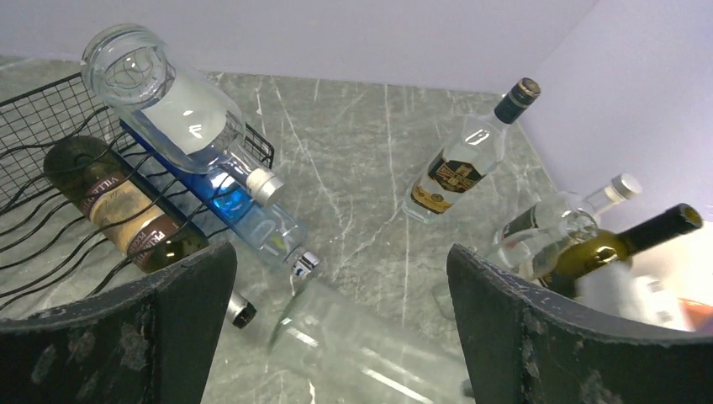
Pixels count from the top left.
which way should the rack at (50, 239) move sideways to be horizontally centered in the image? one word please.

Right

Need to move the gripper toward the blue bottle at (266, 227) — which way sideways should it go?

Left

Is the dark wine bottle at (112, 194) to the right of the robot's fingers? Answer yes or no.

No

